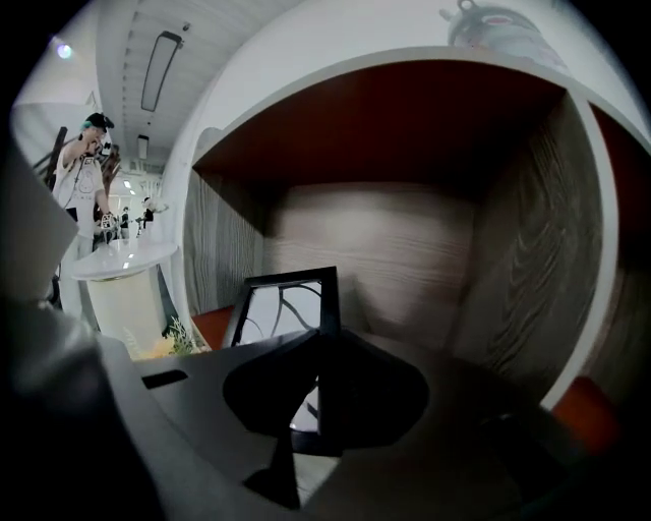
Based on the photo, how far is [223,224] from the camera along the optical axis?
196 millimetres

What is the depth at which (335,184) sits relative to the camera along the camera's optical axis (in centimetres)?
19.0

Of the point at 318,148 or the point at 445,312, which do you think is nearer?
the point at 318,148

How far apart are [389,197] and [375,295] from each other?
11.3cm

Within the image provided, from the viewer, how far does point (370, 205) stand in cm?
17.0

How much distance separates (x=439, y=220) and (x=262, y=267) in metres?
0.27

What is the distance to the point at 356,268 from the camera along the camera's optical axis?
0.18 meters

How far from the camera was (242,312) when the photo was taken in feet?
0.42

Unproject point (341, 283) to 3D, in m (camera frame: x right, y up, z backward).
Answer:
(0.016, -0.033, -0.195)

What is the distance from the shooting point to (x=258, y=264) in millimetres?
260

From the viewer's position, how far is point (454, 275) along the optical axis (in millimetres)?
130

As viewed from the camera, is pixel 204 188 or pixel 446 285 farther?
pixel 204 188

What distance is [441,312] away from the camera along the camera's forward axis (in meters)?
0.14

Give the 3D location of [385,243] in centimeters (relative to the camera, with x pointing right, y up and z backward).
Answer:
(6.2, 1.5, -16.5)

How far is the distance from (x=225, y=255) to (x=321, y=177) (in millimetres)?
179

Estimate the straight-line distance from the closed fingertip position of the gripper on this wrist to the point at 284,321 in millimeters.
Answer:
33

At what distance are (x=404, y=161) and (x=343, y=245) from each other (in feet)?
0.37

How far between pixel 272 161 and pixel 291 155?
0.03m

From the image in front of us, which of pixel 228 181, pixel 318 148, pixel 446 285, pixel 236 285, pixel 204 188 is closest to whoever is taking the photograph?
pixel 318 148

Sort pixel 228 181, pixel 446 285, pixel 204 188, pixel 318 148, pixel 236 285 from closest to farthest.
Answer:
pixel 318 148 → pixel 446 285 → pixel 204 188 → pixel 228 181 → pixel 236 285

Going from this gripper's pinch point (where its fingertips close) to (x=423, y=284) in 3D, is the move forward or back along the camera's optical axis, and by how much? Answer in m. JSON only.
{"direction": "forward", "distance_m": 0.039}

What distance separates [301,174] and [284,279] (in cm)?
12.8

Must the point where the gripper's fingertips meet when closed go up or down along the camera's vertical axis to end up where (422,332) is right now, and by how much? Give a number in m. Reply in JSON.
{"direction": "down", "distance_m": 0.031}

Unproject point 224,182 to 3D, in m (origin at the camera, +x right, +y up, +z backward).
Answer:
(-0.149, 0.107, -0.181)

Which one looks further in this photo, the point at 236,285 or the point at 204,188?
the point at 236,285

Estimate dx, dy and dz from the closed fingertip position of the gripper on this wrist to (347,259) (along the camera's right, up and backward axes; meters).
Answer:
(0.030, 0.050, -0.082)

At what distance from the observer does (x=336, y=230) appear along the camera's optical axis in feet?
0.64
